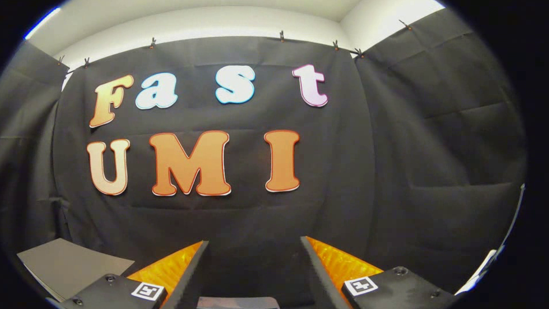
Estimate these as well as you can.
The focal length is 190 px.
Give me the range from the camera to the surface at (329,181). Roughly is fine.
approx. 35 in
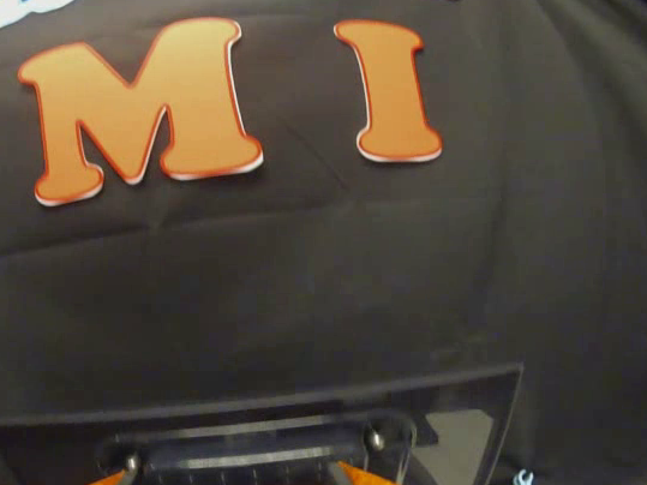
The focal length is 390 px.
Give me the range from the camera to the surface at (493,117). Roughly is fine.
approx. 27 in
